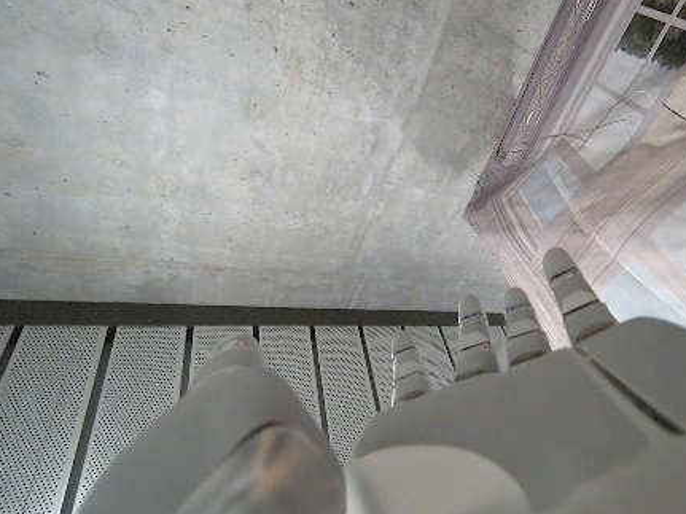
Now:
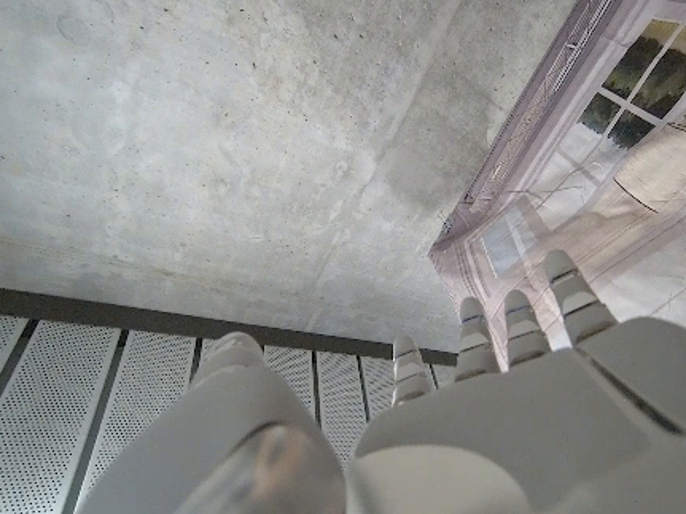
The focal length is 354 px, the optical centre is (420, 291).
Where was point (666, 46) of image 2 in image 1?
out of view
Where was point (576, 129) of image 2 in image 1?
[615, 58]
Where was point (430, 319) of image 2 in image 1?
[467, 281]
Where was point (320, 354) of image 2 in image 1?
[366, 328]
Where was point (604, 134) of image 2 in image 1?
[647, 58]
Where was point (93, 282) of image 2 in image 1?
[155, 286]
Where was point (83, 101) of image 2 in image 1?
[125, 113]
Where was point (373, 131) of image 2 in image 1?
[396, 97]
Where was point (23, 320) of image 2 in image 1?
[102, 327]
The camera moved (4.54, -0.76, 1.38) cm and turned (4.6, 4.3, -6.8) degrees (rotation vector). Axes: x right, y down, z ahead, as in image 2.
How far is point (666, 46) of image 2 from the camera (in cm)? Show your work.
Same point in image 1: out of view, so can't triangulate
Depth by eye ~ 60.4 cm
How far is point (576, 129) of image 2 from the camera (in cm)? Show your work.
Same point in image 1: (615, 58)
Lens distortion: small, but non-square pixels can throw off triangulation
Depth by eye ~ 73.4 cm
